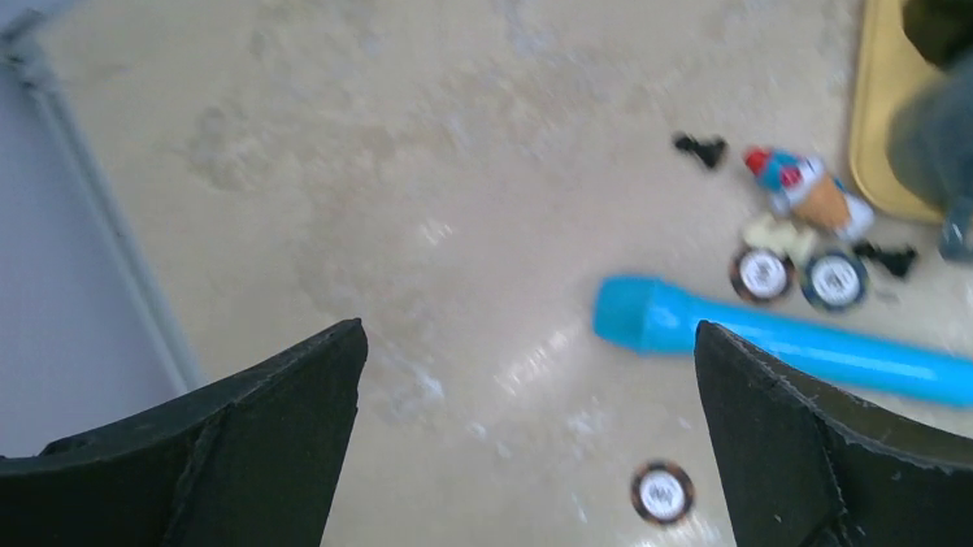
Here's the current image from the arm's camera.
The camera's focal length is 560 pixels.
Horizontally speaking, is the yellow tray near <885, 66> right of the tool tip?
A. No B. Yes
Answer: B.
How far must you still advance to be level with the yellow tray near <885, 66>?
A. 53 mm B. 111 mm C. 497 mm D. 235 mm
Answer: D.
